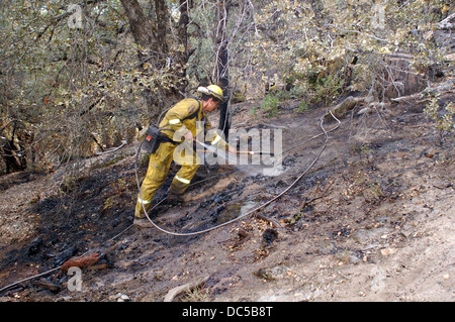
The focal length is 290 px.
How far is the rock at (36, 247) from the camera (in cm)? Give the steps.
Edges: (40, 237), (30, 255)
Real span ≈ 30.5 cm
Apparent span = √((40 - 30)² + (255 - 237)²) = 21 px
Distance from the camera = focal length · real span / apparent span = 290 · 30.5 / 21 = 421.2 cm
